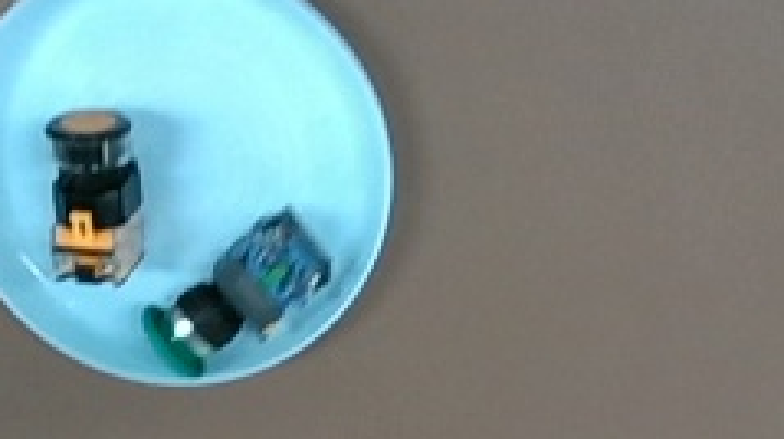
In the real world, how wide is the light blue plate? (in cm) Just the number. 18
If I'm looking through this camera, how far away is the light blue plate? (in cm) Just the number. 53
